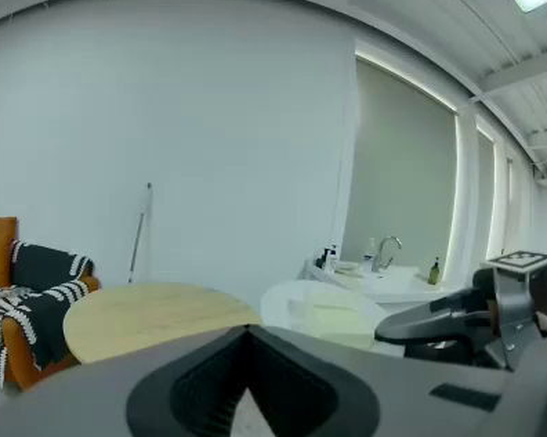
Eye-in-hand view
1. Which is nearer to us in this shot, the spot at pixel (162, 228) or the spot at pixel (409, 331)?
The spot at pixel (409, 331) is closest.
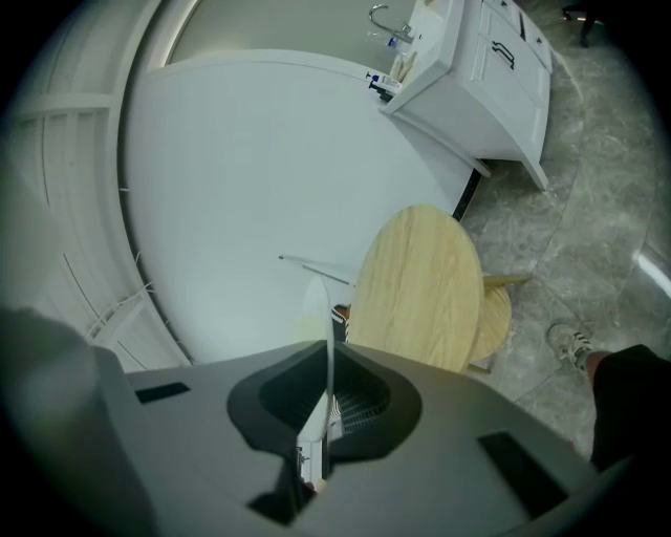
2. Which is nearer to us in this shot, the spot at pixel (284, 272) or the spot at pixel (296, 306)?
The spot at pixel (284, 272) is closest.
